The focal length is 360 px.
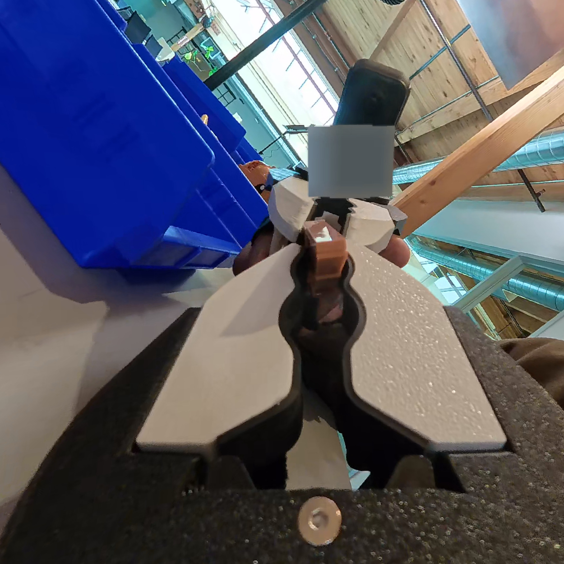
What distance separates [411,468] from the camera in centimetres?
5.8

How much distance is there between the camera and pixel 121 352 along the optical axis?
205 mm

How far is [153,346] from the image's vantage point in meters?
0.09

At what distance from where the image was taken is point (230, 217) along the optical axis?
1.326ft

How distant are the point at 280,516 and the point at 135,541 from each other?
0.062 ft

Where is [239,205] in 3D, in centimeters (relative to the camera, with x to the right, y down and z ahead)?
(-4.4, -8.6, 40.7)

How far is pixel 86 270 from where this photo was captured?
228mm

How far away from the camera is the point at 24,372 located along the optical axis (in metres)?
0.15

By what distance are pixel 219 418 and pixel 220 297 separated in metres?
0.04

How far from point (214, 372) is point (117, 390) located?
0.02 metres

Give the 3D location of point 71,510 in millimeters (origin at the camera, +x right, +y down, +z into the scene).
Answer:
(-31, 34, 59)

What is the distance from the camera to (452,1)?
3.23 m

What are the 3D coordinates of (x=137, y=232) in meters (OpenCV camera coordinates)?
(-0.078, -0.028, 0.212)

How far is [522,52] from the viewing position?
184.0 cm

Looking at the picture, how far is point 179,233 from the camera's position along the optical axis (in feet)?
0.80

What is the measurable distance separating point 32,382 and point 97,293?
3.19 inches

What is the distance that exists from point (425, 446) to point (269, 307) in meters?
0.05

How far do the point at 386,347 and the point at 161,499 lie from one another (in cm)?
5.1
